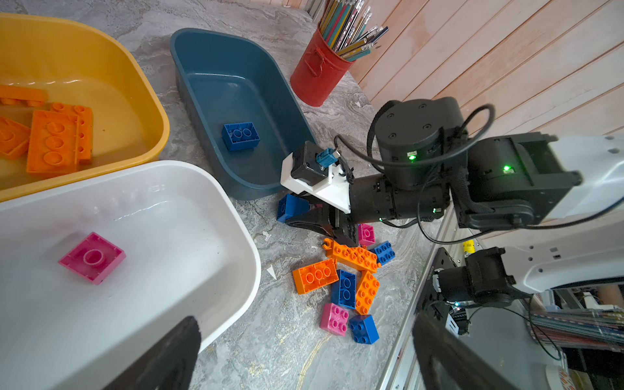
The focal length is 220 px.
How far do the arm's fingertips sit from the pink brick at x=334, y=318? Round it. ~24 centimetres.
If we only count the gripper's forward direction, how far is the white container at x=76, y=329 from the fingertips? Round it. ~6 centimetres.
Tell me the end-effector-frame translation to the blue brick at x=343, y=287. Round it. Right: 6 centimetres / down: 18 centimetres / forward: 18 centimetres.
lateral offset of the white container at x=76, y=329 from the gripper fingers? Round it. Left: 20 centimetres.
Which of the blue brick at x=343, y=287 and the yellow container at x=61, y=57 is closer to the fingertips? The blue brick.
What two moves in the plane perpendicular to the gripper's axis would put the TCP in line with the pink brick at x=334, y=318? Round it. Right: 4 centimetres / down: 19 centimetres.
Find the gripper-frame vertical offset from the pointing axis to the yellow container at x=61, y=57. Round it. Up: 11 centimetres.
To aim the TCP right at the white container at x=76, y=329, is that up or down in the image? Down.
